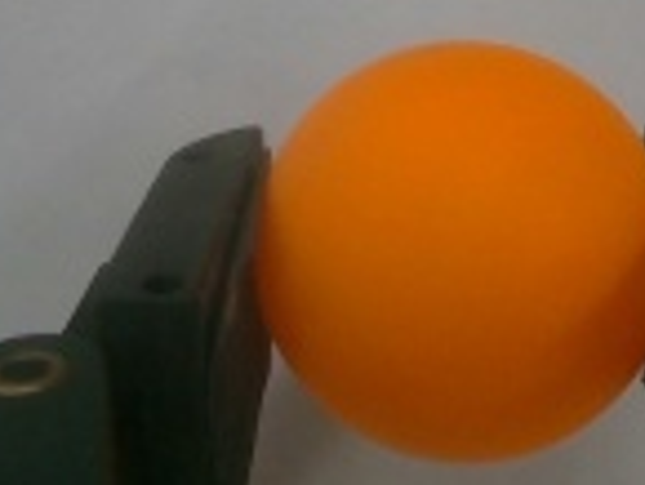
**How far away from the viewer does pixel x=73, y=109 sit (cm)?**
It's 14.5 centimeters away.

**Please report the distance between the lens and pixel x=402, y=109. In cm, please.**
Pixel x=402, y=109 sits about 7.2 centimeters away.

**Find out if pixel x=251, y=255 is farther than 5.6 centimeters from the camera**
Yep.

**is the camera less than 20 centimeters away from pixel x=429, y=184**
Yep.

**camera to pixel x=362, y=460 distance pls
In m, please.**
Approximately 0.133 meters.

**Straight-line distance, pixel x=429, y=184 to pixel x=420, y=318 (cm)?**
Estimated: 1.0 centimeters.

